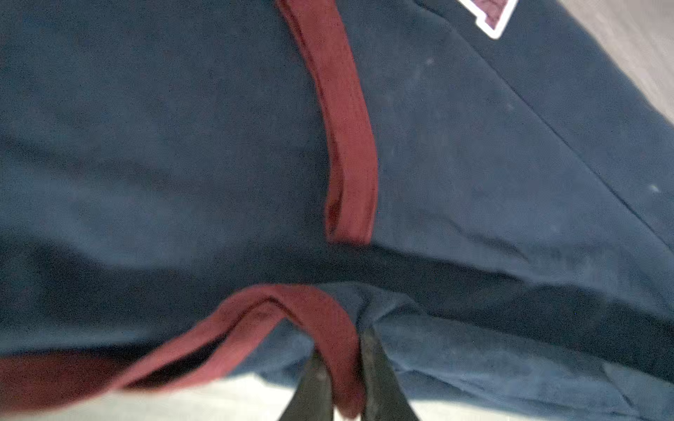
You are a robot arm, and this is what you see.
Is the distance from the camera to the spot at pixel column 590, row 361 smaller than the distance from the camera to the spot at pixel column 349, row 119? Return a boolean.

False

Is the distance from the camera to the spot at pixel column 319, row 216 smaller than the distance from the camera to the spot at pixel column 553, row 299? Return a boolean.

True

Now find how far the spot at pixel column 553, row 299 is from the spot at pixel column 319, row 216. Tell me briefly.

approx 179 millimetres

What's the camera depth reading for the spot at pixel column 94, row 101? Tell me briefly.

Roughly 90 millimetres from the viewpoint.

From the camera, how far is the spot at pixel column 342, row 192? Tell me briefly.

116 millimetres from the camera.

How far is it from the spot at pixel column 342, row 192 over to the spot at pixel column 590, row 361? Answer in a sentence.

That's roughly 207 millimetres.

If I'm looking through this camera, how far away is the spot at pixel column 209, row 336? Answer in a sentence.

I'd estimate 105 millimetres.

